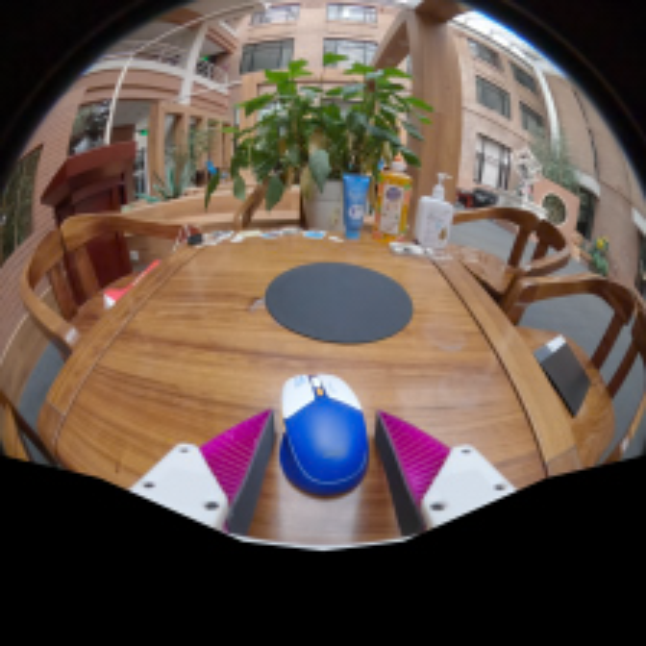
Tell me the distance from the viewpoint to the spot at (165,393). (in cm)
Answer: 20.7 cm
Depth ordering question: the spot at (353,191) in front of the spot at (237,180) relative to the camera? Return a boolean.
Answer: True
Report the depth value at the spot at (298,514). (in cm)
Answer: 13.5 cm
